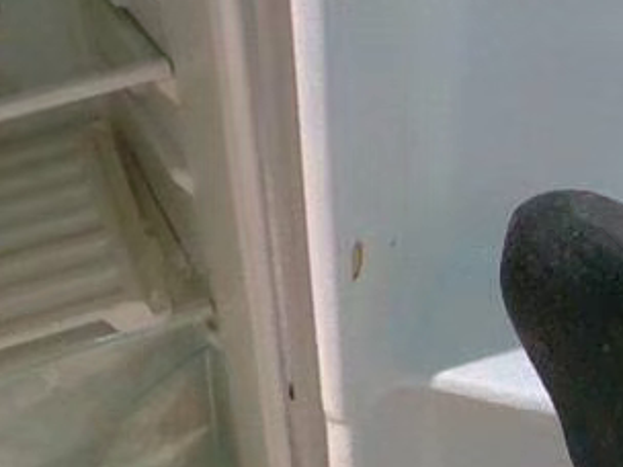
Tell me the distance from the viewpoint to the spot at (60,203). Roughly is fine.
Approximately 64cm.
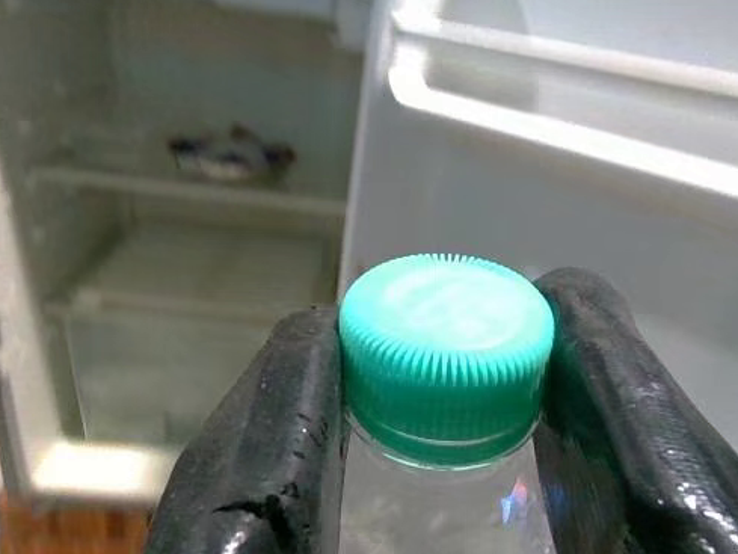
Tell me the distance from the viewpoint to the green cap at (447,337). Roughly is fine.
Approximately 8cm.
